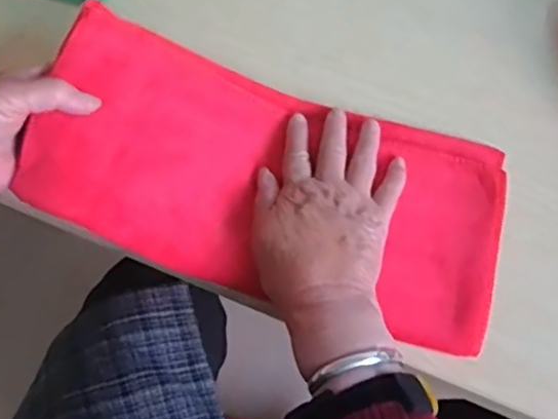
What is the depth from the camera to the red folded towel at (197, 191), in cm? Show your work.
Opposite edges: (20, 135), (491, 311)
Physical span across the view ≈ 35.5 cm
Span in the image = √((491 − 20)² + (311 − 135)²) = 503 px
Focal length ≈ 610 px
Depth = focal length × physical span / span in the image = 610 × 35.5 / 503 = 43.1 cm
